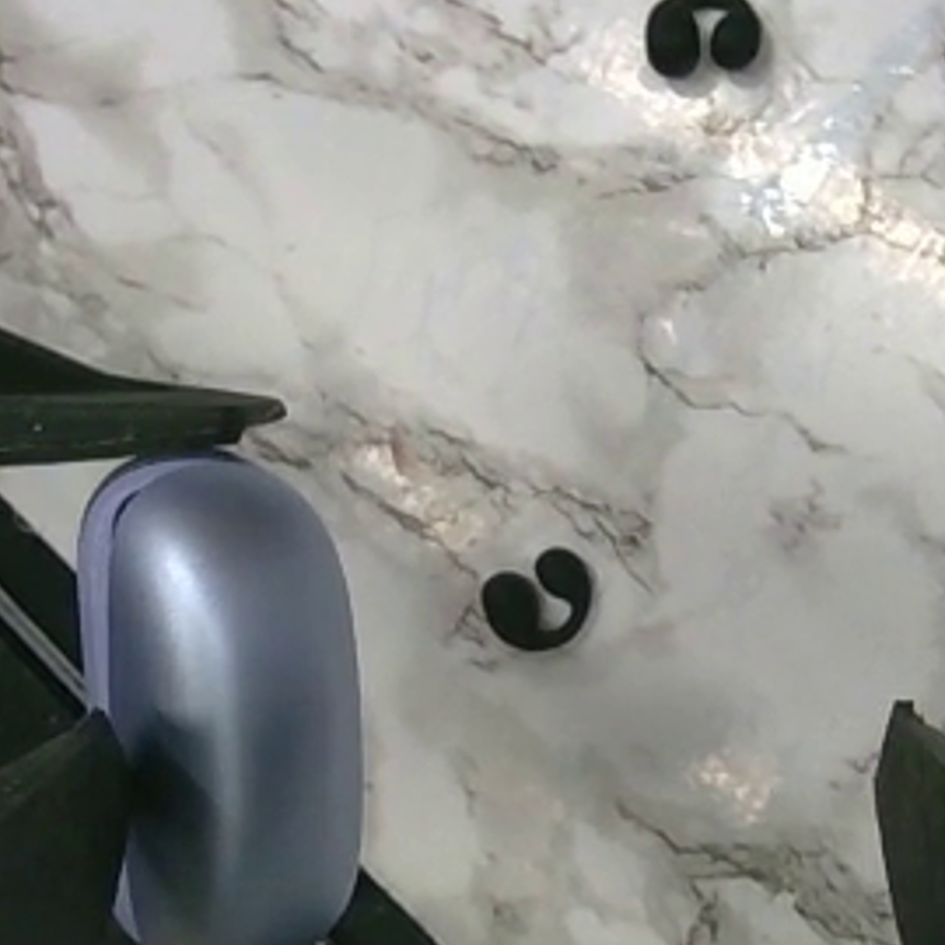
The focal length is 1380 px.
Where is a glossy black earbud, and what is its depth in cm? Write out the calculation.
Pixel: (512, 596)
Opposite edges: (490, 629), (594, 580)
Size in the image = √((594 − 490)² + (629 − 580)²) = 115 px
Physical size ≈ 2.8 cm
Depth = focal length × physical size ÷ size in the image = 1380 × 2.8 ÷ 115 = 33.6 cm
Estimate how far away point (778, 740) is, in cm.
31.6
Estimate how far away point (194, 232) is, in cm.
38.1
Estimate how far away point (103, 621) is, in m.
0.15
